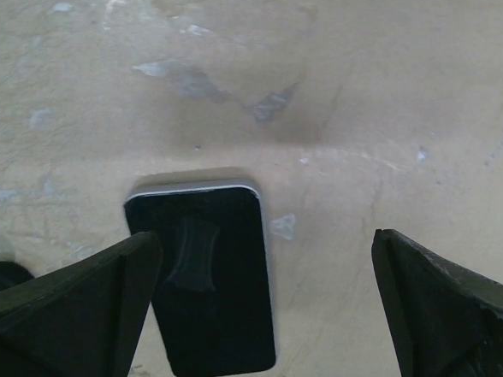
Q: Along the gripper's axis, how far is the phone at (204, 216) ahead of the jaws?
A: Around 3.1 centimeters.
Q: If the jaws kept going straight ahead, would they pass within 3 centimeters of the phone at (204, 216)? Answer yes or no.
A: No.
